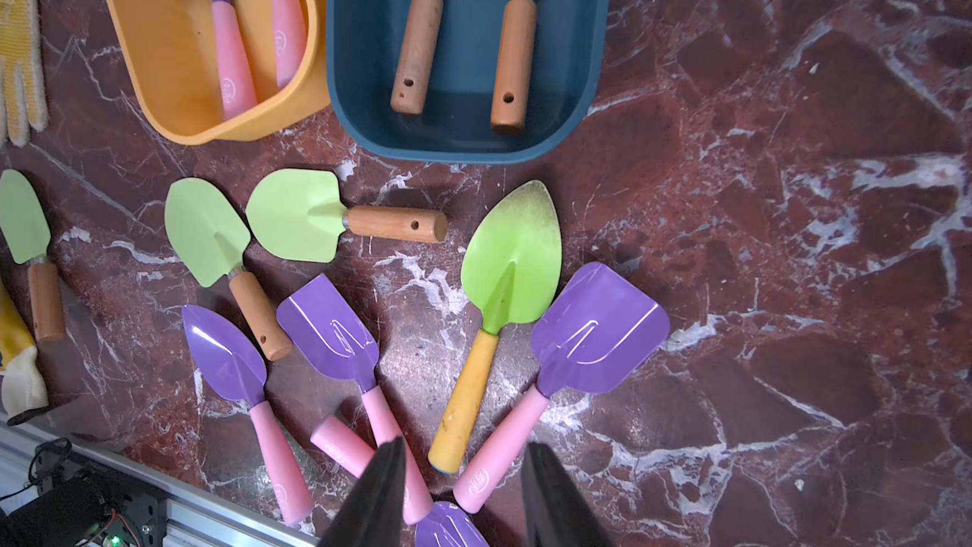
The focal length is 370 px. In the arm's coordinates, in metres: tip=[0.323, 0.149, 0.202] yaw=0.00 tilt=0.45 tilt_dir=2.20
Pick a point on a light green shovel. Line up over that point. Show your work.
Light green shovel: pixel (512, 262)
Spot straight below the gripper: (533, 294)
Error right in the image ≈ -0.017 m
Error up in the image ≈ 0.022 m
Image right, in the arm's axes = (cos(yaw), sin(yaw)) = (cos(0.00), sin(0.00)) = (1.000, 0.000)
Image up, in the arm's axes = (-sin(yaw), cos(yaw)) = (0.000, 1.000)
Move = error right × image right + error up × image up = -0.017 × (1.000, 0.000) + 0.022 × (0.000, 1.000) = (-0.017, 0.022) m
Goal = tip + move = (0.323, 0.149) + (-0.017, 0.022) = (0.306, 0.171) m
Distance to move = √((-0.017)² + 0.022²) = 0.028 m
Lined up to begin with (within 0.02 m)? 0.028 ≥ 0.02, so no
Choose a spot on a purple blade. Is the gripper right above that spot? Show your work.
Purple blade: pixel (603, 325)
Spot straight below the gripper: (533, 294)
Error right in the image ≈ 0.049 m
Error up in the image ≈ -0.015 m
Image right, in the arm's axes = (cos(yaw), sin(yaw)) = (cos(0.00), sin(0.00)) = (1.000, 0.000)
Image up, in the arm's axes = (-sin(yaw), cos(yaw)) = (0.000, 1.000)
Move = error right × image right + error up × image up = 0.049 × (1.000, 0.000) + (-0.015) × (0.000, 1.000) = (0.049, -0.015) m
Goal = tip + move = (0.323, 0.149) + (0.049, -0.015) = (0.372, 0.134) m
Distance to move = √(0.049² + (-0.015)²) = 0.051 m
Lined up (within 0.02 m)? 0.051 ≥ 0.02, so no
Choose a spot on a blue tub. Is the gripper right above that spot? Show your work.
Blue tub: pixel (449, 134)
Spot straight below the gripper: (533, 294)
Error right in the image ≈ -0.066 m
Error up in the image ≈ 0.112 m
Image right, in the arm's axes = (cos(yaw), sin(yaw)) = (cos(0.00), sin(0.00)) = (1.000, 0.000)
Image up, in the arm's axes = (-sin(yaw), cos(yaw)) = (0.000, 1.000)
Move = error right × image right + error up × image up = -0.066 × (1.000, 0.000) + 0.112 × (0.000, 1.000) = (-0.066, 0.112) m
Goal = tip + move = (0.323, 0.149) + (-0.066, 0.112) = (0.257, 0.261) m
Distance to move = √((-0.066)² + 0.112²) = 0.130 m
Lined up (within 0.02 m)? 0.130 ≥ 0.02, so no
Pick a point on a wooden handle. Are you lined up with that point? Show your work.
Wooden handle: pixel (420, 225)
Spot straight below the gripper: (533, 294)
Error right in the image ≈ -0.078 m
Error up in the image ≈ 0.048 m
Image right, in the arm's axes = (cos(yaw), sin(yaw)) = (cos(0.00), sin(0.00)) = (1.000, 0.000)
Image up, in the arm's axes = (-sin(yaw), cos(yaw)) = (0.000, 1.000)
Move = error right × image right + error up × image up = -0.078 × (1.000, 0.000) + 0.048 × (0.000, 1.000) = (-0.078, 0.048) m
Goal = tip + move = (0.323, 0.149) + (-0.078, 0.048) = (0.245, 0.197) m
Distance to move = √((-0.078)² + 0.048²) = 0.092 m
Lined up (within 0.02 m)? 0.092 ≥ 0.02, so no
